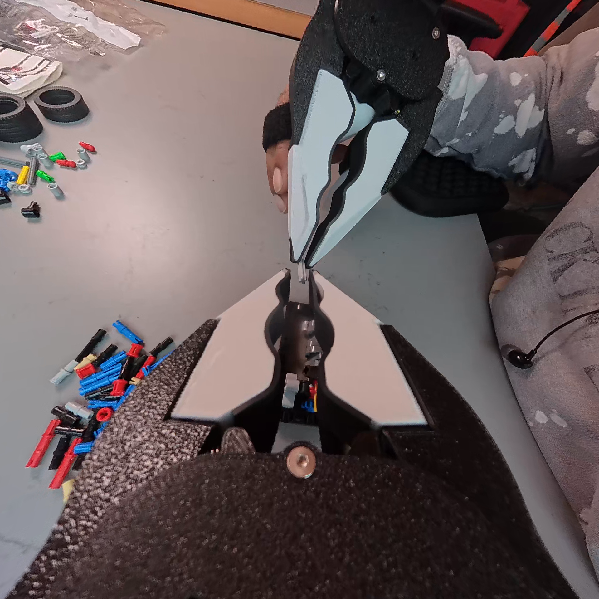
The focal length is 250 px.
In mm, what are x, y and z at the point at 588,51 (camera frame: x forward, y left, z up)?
(228, -262, 226)

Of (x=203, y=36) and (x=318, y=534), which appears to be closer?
(x=318, y=534)

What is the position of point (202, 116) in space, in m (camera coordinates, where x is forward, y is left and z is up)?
(0.311, 0.120, 0.226)

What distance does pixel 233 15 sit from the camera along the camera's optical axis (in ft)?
1.436

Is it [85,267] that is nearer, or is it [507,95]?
[85,267]

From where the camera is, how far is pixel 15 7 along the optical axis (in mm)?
320

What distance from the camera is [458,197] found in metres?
0.283

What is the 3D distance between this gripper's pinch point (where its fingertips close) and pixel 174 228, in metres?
0.146

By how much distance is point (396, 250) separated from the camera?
0.259 metres

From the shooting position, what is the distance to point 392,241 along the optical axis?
26.4cm

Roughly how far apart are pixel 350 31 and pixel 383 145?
57mm

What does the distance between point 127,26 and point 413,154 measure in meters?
0.497

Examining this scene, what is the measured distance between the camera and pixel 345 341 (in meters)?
0.087

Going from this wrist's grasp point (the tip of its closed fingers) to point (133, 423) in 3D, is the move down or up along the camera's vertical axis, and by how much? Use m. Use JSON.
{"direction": "down", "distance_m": 0.045}

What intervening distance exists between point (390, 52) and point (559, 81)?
24.0cm

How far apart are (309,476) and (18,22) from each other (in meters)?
0.576

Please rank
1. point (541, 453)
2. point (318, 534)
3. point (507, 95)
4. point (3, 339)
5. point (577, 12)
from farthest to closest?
point (577, 12) → point (507, 95) → point (541, 453) → point (3, 339) → point (318, 534)

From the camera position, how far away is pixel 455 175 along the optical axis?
0.297m

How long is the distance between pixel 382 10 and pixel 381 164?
7.4cm

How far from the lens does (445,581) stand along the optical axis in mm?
38

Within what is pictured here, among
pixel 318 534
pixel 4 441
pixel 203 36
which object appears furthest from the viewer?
pixel 203 36

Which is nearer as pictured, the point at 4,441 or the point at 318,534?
the point at 318,534

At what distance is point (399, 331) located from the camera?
0.216 m

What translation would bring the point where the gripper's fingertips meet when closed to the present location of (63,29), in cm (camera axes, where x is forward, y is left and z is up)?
(16.8, 30.1, 33.1)

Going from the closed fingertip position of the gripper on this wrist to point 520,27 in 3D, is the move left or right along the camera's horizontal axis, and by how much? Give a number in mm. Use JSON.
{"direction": "right", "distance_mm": 596}

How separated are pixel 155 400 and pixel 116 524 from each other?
28mm

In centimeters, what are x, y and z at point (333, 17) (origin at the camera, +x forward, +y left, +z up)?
(13.0, -1.8, 14.6)
